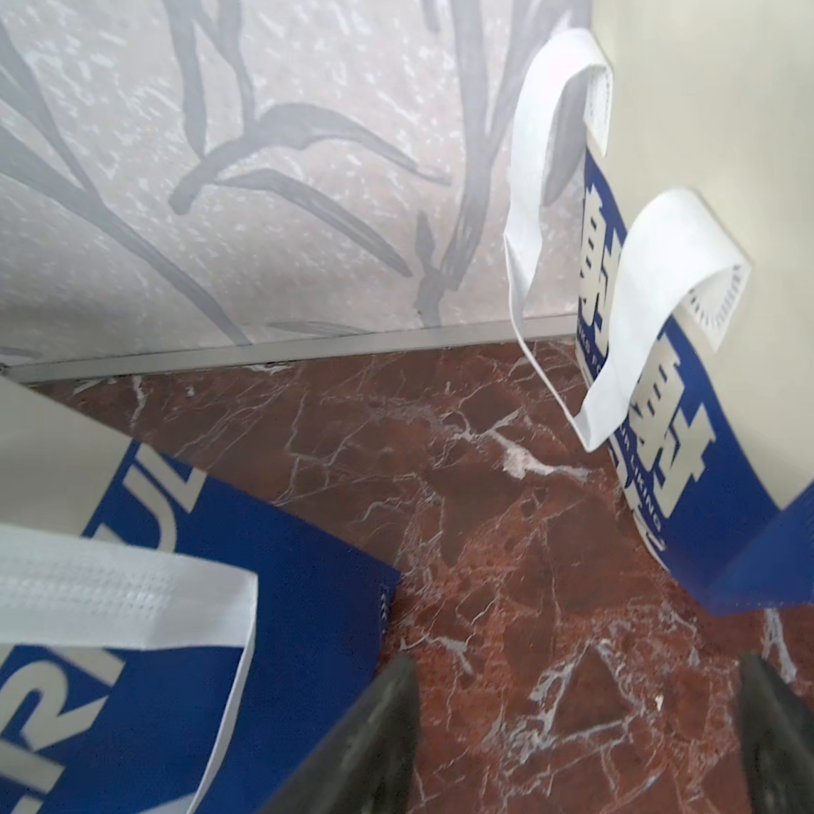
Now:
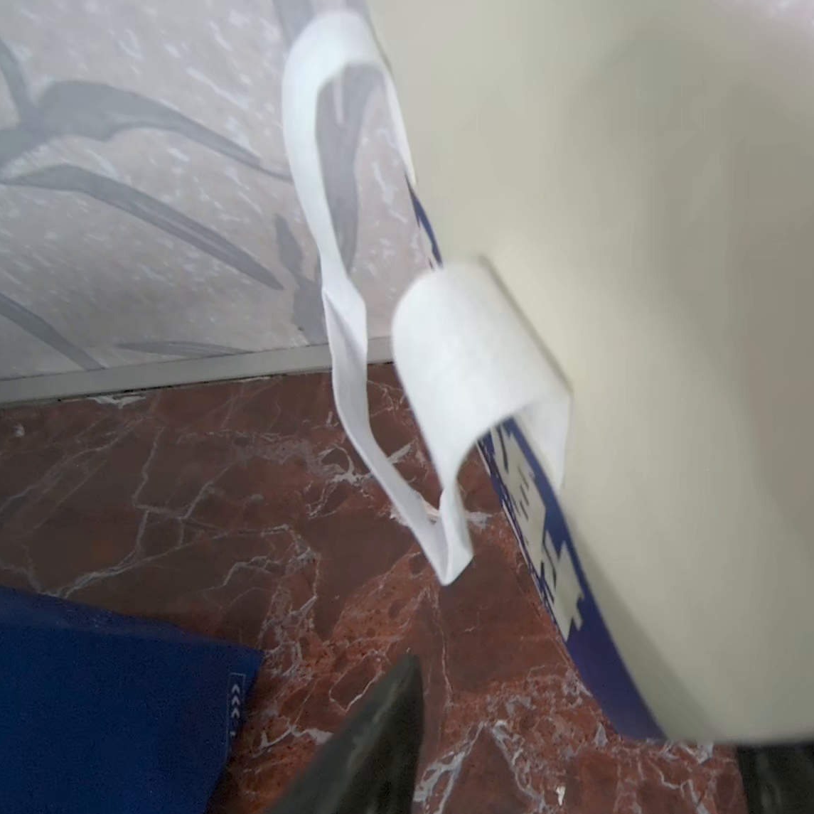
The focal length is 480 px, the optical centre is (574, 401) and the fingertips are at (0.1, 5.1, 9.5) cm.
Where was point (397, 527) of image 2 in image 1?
[509, 478]
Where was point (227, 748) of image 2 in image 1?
[379, 642]
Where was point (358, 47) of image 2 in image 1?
[594, 52]
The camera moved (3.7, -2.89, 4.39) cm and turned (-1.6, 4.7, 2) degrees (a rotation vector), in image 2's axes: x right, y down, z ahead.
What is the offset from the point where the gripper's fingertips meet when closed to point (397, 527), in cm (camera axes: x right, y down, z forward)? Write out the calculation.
Match in image 1: (509, 478)
Lens distortion: small
With the camera's turn undone = (509, 478) rotated by (1.6, -4.7, -2) degrees = (471, 468)
Shift in x = 471 - 397 = 74 px
Pixels from centre = 471 - 574 = -103 px
Depth = (focal length × move right - pixels from centre × move ahead) / shift = (480 × 3.7 - (-103) × 4.39) / 74 = (1776 - (-452.17)) / 74 = 2228.17 / 74 = 30.1 cm
Right of the camera ≈ -11.1 cm
Down from the camera ≈ 7.3 cm
From the fingertips = (right, down, depth) - fingertips = (-11.1, 7.3, 30.1) - (0.1, 5.1, 9.5) = (-11.2, 2.2, 20.6) cm
Is that point where the fingertips would close? no
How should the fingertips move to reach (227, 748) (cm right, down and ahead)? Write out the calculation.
Match in image 1: (379, 642)
Lens distortion: small
With the camera's turn undone = (379, 642) rotated by (1.6, -4.7, -2) degrees = (343, 641)
Shift in x = 343 - 227 = 116 px
Pixels from centre = 343 - 574 = -231 px
Depth = (focal length × move right - pixels from centre × move ahead) / shift = (480 × 3.7 - (-231) × 4.39) / 116 = (1776 - (-1014.09)) / 116 = 2790.09 / 116 = 24.1 cm
Right of the camera ≈ -17.5 cm
Down from the camera ≈ 16.3 cm
From the fingertips = (right, down, depth) - fingertips = (-17.5, 16.3, 24.1) - (0.1, 5.1, 9.5) = (-17.6, 11.2, 14.6) cm
Is that point where the fingertips would close? no
